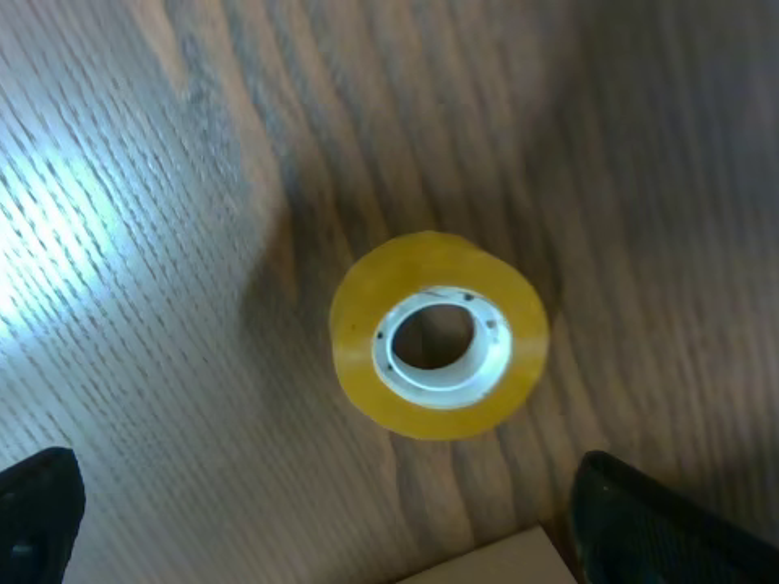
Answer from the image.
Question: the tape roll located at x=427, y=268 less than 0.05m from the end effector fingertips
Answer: no

